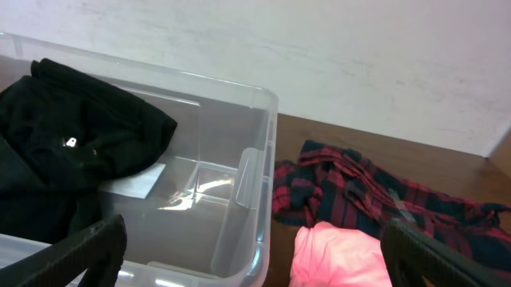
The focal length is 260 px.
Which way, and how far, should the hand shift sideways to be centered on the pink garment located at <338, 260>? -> right by 8.0 cm
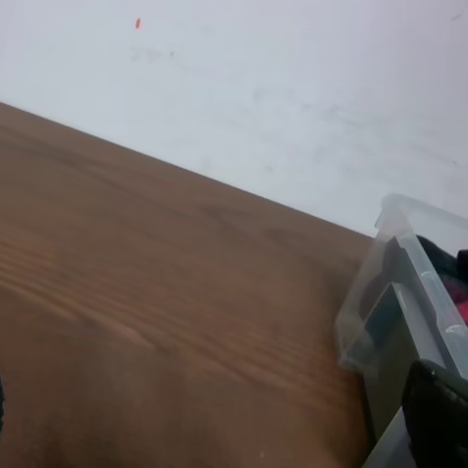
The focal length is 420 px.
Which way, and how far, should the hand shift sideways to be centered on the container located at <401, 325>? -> right by 14.5 cm
